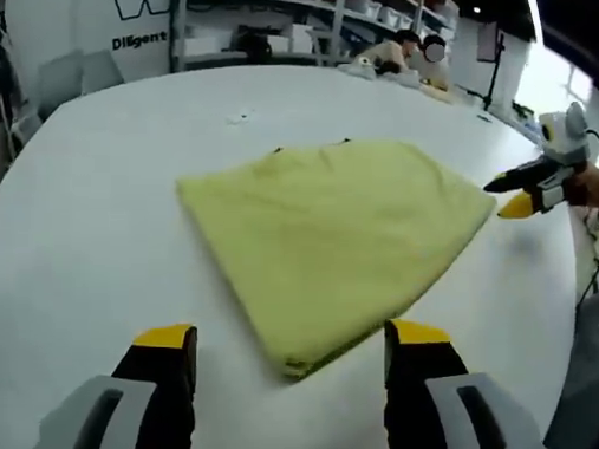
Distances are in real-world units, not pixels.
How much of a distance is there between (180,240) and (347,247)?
5.32 inches

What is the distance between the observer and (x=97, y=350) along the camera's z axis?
106 mm

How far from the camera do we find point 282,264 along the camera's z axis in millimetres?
178

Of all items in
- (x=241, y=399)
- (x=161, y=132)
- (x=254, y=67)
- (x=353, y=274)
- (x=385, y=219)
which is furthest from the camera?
(x=254, y=67)

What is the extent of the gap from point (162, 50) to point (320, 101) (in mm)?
2191

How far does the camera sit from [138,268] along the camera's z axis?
0.16 m

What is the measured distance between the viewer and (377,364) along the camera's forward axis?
13.4cm

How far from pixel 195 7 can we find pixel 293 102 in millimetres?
2268

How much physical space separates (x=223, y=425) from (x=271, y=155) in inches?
10.44

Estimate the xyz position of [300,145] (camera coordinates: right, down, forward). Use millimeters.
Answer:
(2, -106, 329)

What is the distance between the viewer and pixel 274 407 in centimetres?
11.0

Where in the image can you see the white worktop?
[67, 227]

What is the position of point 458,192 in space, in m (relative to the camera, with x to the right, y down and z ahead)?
(0.226, -0.043, 0.301)

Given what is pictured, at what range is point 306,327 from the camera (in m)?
0.14

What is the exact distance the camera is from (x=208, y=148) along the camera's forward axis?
0.981 ft

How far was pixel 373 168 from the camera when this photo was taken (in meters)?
0.30

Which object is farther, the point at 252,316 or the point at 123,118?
the point at 123,118

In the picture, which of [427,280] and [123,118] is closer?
[427,280]
